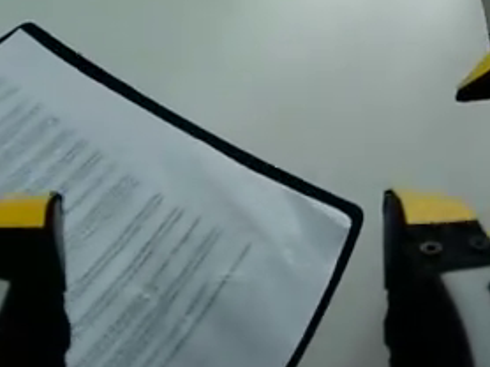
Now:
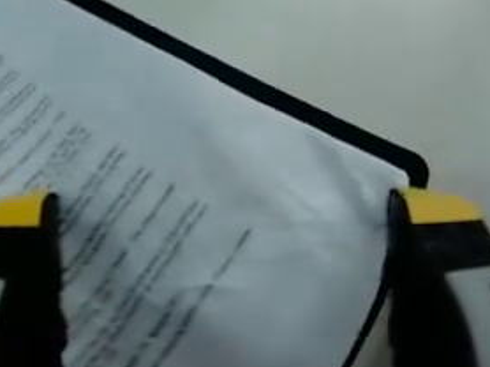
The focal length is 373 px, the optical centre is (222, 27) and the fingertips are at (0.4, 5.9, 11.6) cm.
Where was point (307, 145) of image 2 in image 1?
[281, 200]
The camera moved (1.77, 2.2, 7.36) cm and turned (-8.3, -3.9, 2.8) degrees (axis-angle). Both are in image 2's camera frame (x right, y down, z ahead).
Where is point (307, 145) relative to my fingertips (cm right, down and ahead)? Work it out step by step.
Match in image 1: (281, 200)
Lens distortion: too large to triangulate
Depth ≈ 13.4 cm
Right of the camera ≈ 3.2 cm
Down from the camera ≈ 4.5 cm
Offset = (right, down, depth) − fingertips = (3.2, 4.5, 13.4) − (0.4, 5.9, 11.6) = (2.8, -1.4, 1.8) cm
Would the fingertips close on that exact spot? no
